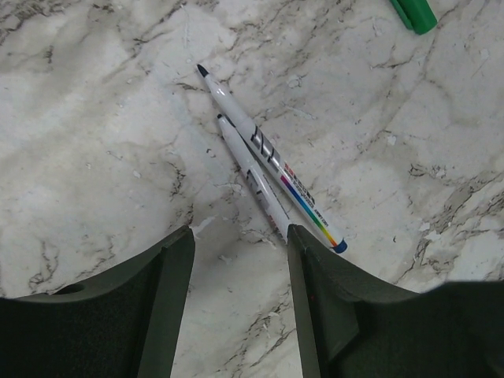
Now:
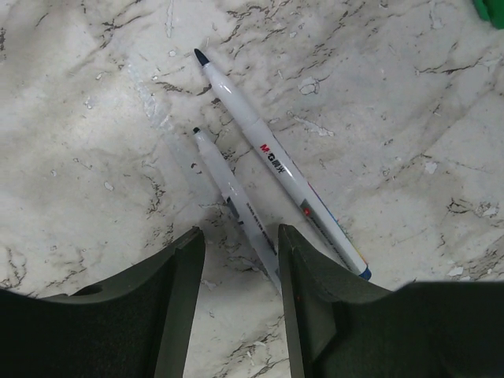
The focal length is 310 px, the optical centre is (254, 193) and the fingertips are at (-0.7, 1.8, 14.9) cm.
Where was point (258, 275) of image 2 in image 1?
[267, 246]
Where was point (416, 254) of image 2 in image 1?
[392, 214]
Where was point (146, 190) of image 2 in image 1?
[169, 175]
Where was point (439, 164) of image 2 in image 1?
[397, 137]
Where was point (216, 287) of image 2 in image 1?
[232, 261]
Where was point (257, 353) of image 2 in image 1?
[272, 324]
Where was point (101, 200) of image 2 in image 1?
[130, 187]
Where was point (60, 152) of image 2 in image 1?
[94, 146]
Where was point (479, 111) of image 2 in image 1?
[418, 94]
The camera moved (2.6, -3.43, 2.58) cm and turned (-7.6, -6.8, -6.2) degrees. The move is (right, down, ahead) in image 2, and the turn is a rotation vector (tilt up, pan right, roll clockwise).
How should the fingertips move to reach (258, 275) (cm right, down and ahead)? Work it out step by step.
Same point in image 1: (267, 246)
Lens distortion: small
Without the rotation = (267, 246) rotated by (7.6, 6.8, 6.2) degrees = (300, 208)
Parallax in y = 208 − 275 = -67 px
Pixels from centre = 208 − 193 = 15 px
Depth = (focal length × move down − pixels from centre × move ahead) / parallax = (310 × (-3.43) − 15 × 2.58) / (-67) = (-1063.3 − 38.7) / (-67) = -1102 / (-67) = 16.4 cm
Right of the camera = (x − centre x) × depth / focal length = (258 − 254) × 16.4 / 310 = 0.2 cm
Down from the camera = (y − centre y) × depth / focal length = (275 − 193) × 16.4 / 310 = 4.3 cm
From the fingertips = (right, down, depth) − fingertips = (0.2, 4.3, 16.4) − (-0.7, 1.8, 14.9) = (0.9, 2.5, 1.5) cm
Between the fingers? no
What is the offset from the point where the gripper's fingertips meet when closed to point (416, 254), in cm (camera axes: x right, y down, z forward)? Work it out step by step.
Same point in image 1: (392, 214)
Lens distortion: small
Without the rotation = (392, 214) rotated by (7.6, 6.8, 6.2) degrees = (437, 191)
Parallax in y = 191 − 254 = -63 px
Pixels from centre = 191 − 193 = -2 px
Depth = (focal length × move down − pixels from centre × move ahead) / parallax = (310 × (-3.43) − (-2) × 2.58) / (-63) = (-1063.3 − (-5.16)) / (-63) = -1058.14 / (-63) = 16.8 cm
Right of the camera = (x − centre x) × depth / focal length = (416 − 254) × 16.8 / 310 = 8.8 cm
Down from the camera = (y − centre y) × depth / focal length = (254 − 193) × 16.8 / 310 = 3.3 cm
From the fingertips = (right, down, depth) − fingertips = (8.8, 3.3, 16.8) − (-0.7, 1.8, 14.9) = (9.5, 1.5, 1.9) cm
Between the fingers? no
